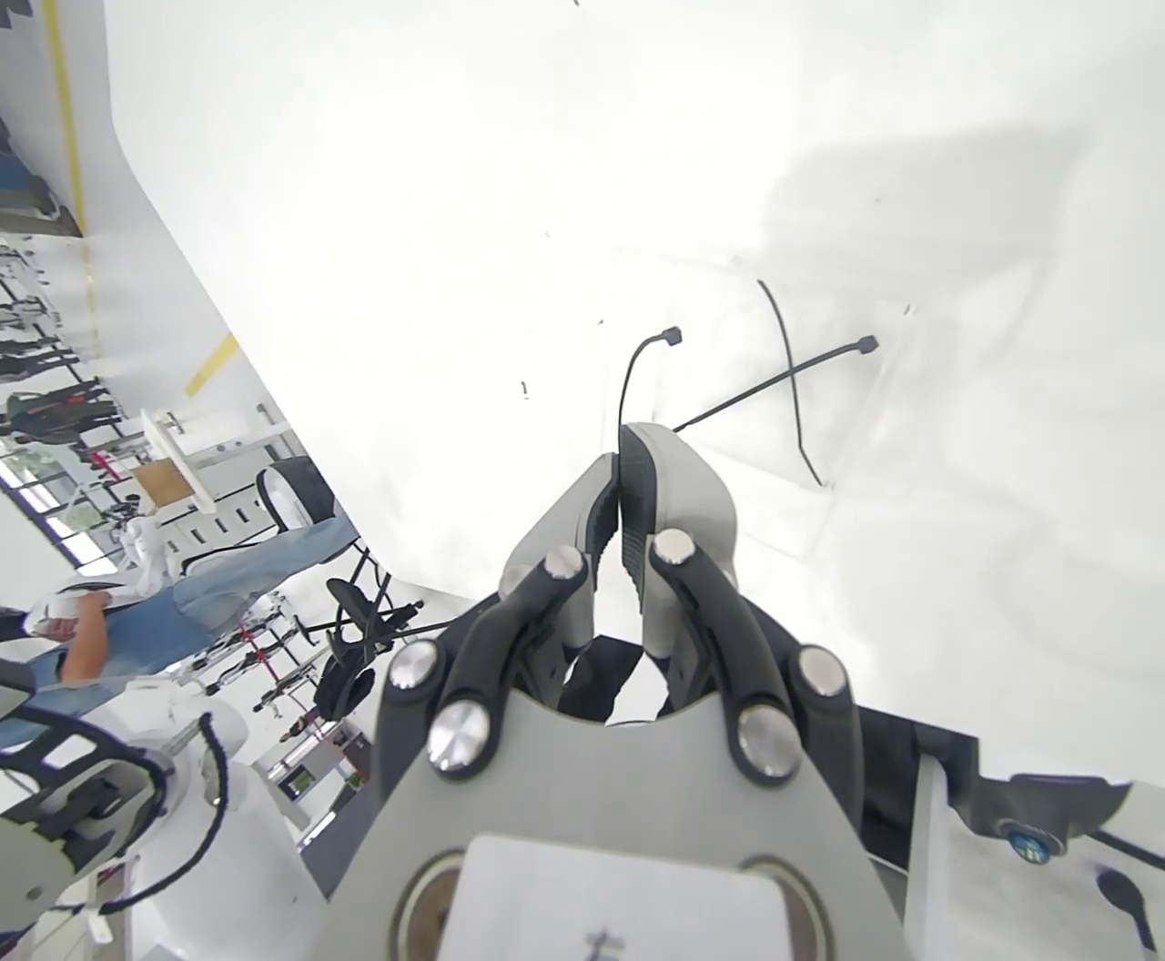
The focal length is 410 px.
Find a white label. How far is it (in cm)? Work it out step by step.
Position in the image: (528, 899)
Edges: (455, 898), (783, 898)
Size in pixels = 783 − 455 = 328 px
Actual size ≈ 3.5 cm
Depth = focal length × actual size ÷ size in pixels = 410 × 3.5 ÷ 328 = 4.4 cm
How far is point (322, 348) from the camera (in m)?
0.39
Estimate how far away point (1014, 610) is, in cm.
15.1
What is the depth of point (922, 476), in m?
0.15
